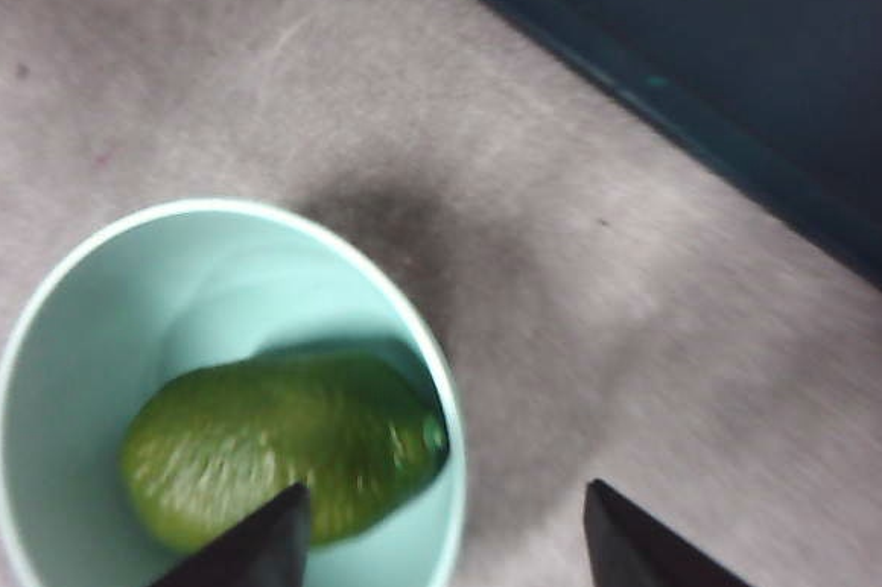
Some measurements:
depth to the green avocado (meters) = 0.16
